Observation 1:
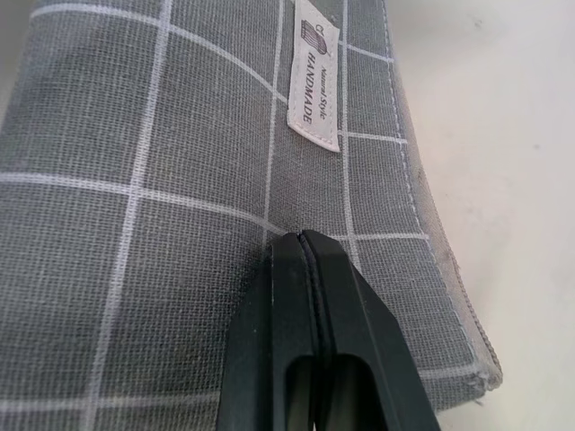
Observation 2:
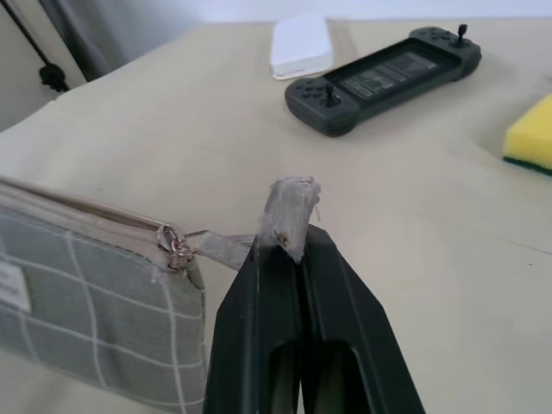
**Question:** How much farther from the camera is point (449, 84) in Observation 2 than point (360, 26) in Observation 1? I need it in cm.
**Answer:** 23.3 cm

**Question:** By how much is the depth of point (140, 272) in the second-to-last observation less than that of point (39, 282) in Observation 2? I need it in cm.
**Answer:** 8.6 cm

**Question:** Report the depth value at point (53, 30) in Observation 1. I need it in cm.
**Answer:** 8.0 cm

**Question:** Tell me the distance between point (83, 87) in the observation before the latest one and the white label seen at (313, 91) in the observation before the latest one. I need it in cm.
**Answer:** 7.0 cm

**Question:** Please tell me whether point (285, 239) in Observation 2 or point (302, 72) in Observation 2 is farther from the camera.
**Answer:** point (302, 72) in Observation 2

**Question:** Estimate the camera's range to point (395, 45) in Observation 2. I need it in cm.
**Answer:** 38.8 cm

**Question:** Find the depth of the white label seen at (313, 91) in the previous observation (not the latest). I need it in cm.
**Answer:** 11.9 cm

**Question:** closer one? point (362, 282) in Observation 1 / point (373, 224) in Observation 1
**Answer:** point (362, 282) in Observation 1

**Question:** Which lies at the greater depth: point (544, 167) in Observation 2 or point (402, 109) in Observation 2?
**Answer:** point (402, 109) in Observation 2

